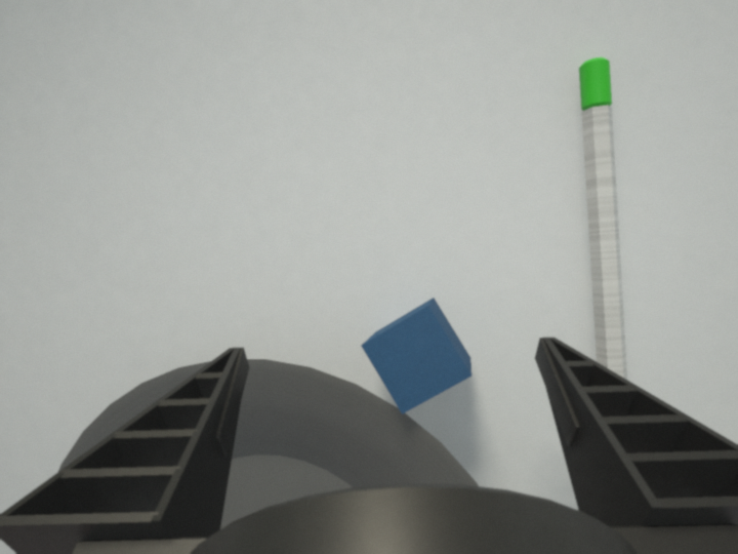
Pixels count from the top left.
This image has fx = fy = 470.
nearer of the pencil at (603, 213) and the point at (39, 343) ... pencil at (603, 213)
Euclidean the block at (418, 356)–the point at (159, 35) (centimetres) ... 14.2
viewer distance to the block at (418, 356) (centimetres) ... 13.2
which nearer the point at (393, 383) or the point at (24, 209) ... point at (393, 383)
